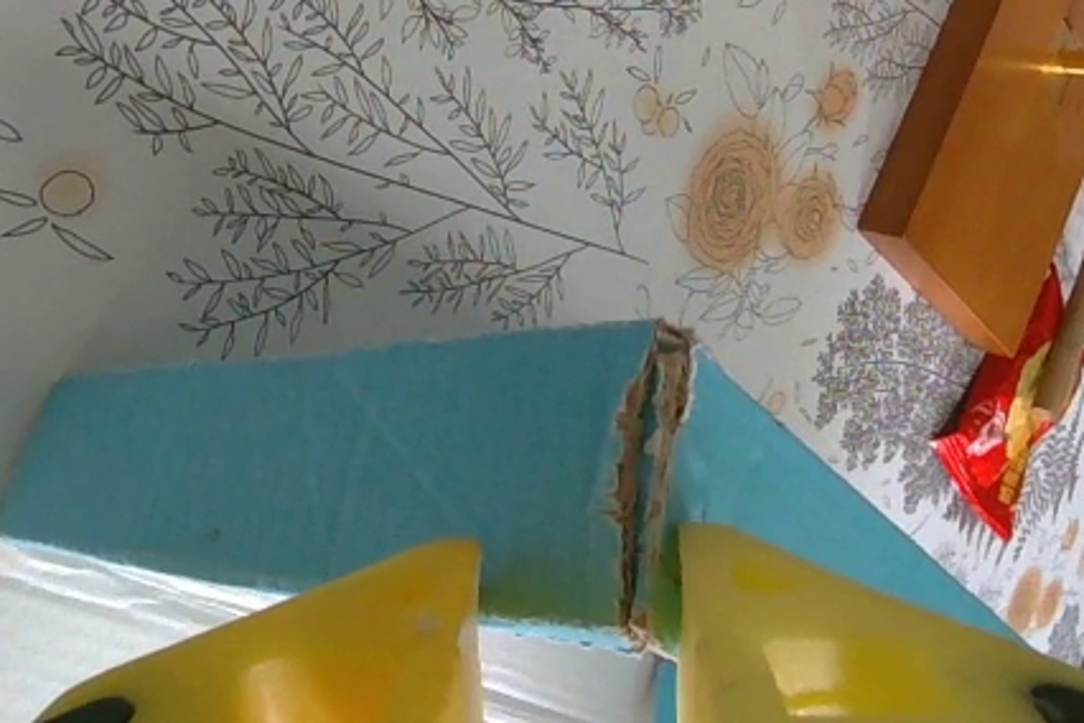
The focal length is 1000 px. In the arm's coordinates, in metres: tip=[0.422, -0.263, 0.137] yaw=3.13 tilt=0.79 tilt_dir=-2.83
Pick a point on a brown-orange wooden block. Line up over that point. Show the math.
Brown-orange wooden block: pixel (991, 154)
Spot straight below the gripper: (579, 583)
Offset right in the picture ≈ 0.296 m
Offset up in the picture ≈ -0.005 m (measured parallel to the ground, though from here the point appears above the landing spot)
Picture right, in the arm's axes = (cos(yaw), sin(yaw)) = (cos(3.13), sin(3.13)) = (-1.000, 0.012)
Picture up, in the arm's axes = (-sin(yaw), cos(yaw)) = (-0.012, -1.000)
Move = offset right · picture right + offset up · picture up = 0.296 · (-1.000, 0.012) + (-0.005) · (-0.012, -1.000) = (-0.296, 0.009) m
New position = tip + move = (0.422, -0.263) + (-0.296, 0.009) = (0.126, -0.254) m
Distance to move = √((-0.296)² + 0.009²) = 0.296 m
Already lined up (within 0.02 m)? 0.296 ≥ 0.02, so no
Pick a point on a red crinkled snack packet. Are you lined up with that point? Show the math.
Red crinkled snack packet: pixel (996, 428)
Spot straight below the gripper: (579, 583)
Offset right in the picture ≈ 0.336 m
Offset up in the picture ≈ -0.127 m (measured parallel to the ground, though from here the point appears above the landing spot)
Picture right, in the arm's axes = (cos(yaw), sin(yaw)) = (cos(3.13), sin(3.13)) = (-1.000, 0.012)
Picture up, in the arm's axes = (-sin(yaw), cos(yaw)) = (-0.012, -1.000)
Move = offset right · picture right + offset up · picture up = 0.336 · (-1.000, 0.012) + (-0.127) · (-0.012, -1.000) = (-0.334, 0.131) m
New position = tip + move = (0.422, -0.263) + (-0.334, 0.131) = (0.088, -0.132) m
Distance to move = √((-0.334)² + 0.131²) = 0.359 m
Lined up (within 0.02 m)? 0.359 ≥ 0.02, so no
